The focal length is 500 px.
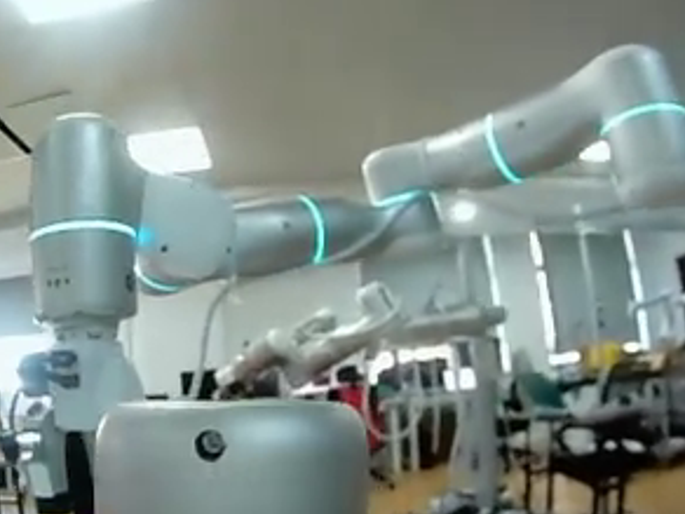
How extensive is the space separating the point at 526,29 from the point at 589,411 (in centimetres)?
196.4

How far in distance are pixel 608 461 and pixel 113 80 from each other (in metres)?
3.17

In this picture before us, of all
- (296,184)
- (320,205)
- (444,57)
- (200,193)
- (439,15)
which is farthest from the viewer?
(296,184)

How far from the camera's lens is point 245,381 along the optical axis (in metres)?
1.72

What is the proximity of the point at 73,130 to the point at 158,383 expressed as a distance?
478.9 cm

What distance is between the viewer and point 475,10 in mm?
2288

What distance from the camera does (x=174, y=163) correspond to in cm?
341.4

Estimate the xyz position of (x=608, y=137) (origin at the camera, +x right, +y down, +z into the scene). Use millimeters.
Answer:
(316, -144, 512)

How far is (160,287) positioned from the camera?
1.684 ft

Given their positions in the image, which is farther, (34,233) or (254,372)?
(254,372)

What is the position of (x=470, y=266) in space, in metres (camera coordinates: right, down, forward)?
(0.620, 0.035, 2.353)

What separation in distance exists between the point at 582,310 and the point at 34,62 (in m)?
5.47

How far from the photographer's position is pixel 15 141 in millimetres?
2643

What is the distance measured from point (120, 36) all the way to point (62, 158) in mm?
2118

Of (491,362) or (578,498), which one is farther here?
(578,498)

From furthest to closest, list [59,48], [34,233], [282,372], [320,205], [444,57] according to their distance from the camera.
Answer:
[444,57], [59,48], [282,372], [320,205], [34,233]

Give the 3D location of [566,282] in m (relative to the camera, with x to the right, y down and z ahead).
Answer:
(2.601, 0.227, 5.329)

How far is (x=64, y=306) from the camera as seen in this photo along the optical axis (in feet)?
1.16

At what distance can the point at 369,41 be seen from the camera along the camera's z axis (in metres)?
2.48

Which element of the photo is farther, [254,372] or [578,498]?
[578,498]

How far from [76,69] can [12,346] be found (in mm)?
3574

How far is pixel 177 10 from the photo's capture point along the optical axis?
2.01 metres

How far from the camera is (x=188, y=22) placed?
6.934ft
